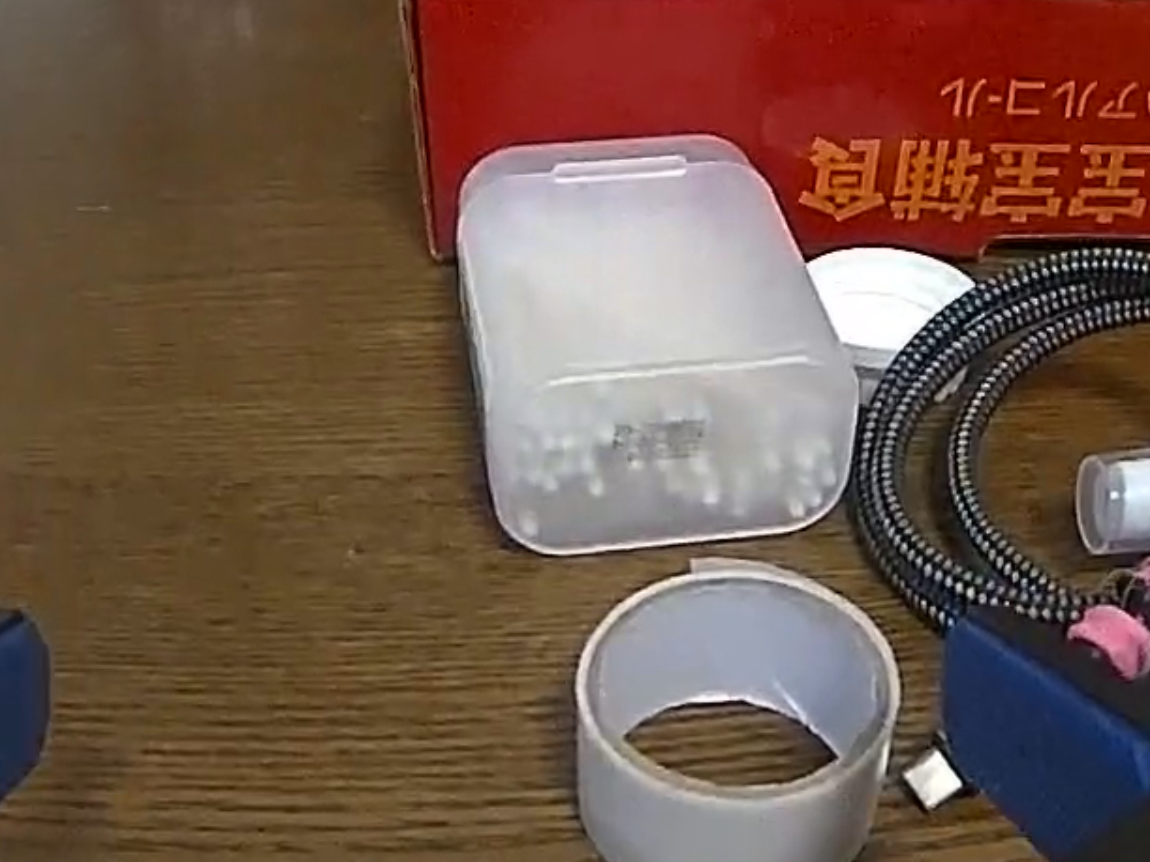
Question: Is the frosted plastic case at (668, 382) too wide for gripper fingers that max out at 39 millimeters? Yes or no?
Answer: Yes

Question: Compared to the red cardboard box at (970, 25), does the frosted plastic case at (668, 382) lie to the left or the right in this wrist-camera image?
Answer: Left

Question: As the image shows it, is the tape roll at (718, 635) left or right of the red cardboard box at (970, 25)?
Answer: Left

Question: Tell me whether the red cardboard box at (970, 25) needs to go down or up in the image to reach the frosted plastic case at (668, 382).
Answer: Down

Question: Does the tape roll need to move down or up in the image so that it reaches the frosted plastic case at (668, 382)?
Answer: Up

